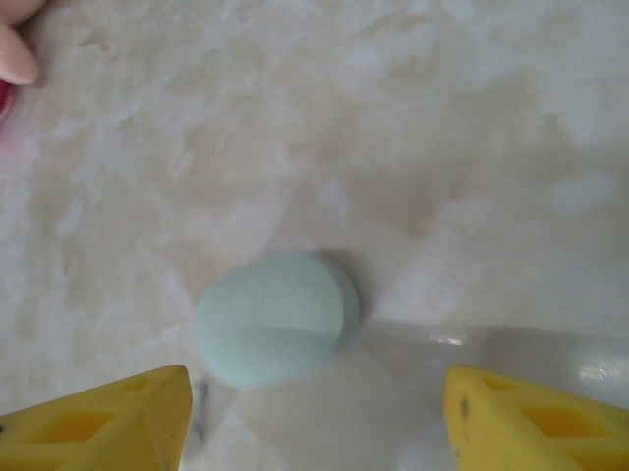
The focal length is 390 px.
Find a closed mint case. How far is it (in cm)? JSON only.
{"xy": [275, 319], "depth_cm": 12.6}
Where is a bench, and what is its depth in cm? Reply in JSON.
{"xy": [472, 118], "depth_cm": 13.3}
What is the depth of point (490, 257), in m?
0.126
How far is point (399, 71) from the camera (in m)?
0.146
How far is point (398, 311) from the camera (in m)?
0.136
